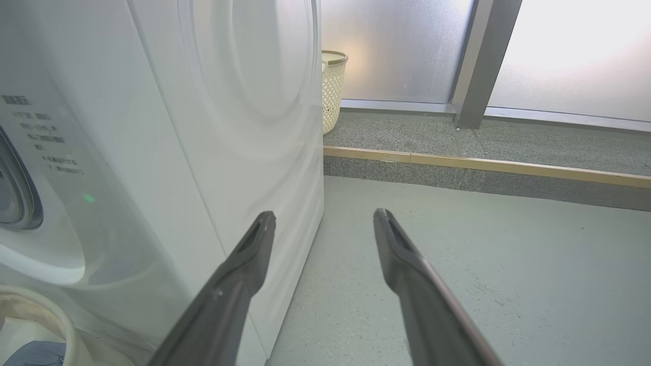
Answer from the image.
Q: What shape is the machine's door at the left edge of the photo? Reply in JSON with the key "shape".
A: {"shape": "round"}
Q: I'd like the distance from the camera to pixel <347, 63>.
A: 101.2 cm
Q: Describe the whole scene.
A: A large white appliance that looks like a washing machine fills the left side, with part of a basket holding some fabric in the bottom left corner. To the right is a bare pale grey-green floor leading to a low speckled grey ledge with a light-coloured edge strip. A cream basket with holes stands on the ledge, in front of frosted panels with light coming through.
Q: Quick check: how far is the big white washing machine near <203, 127> from the spot near <332, 87>?
A: 68.2 cm
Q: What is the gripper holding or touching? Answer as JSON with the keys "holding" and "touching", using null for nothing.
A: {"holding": null, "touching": null}
Q: i need the depth for pixel <263, 201>
A: 34.8 cm
Q: I'm checking: the big white washing machine near <203, 127> further than 14 cm from the camera?
A: yes
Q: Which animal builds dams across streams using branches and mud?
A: The beaver
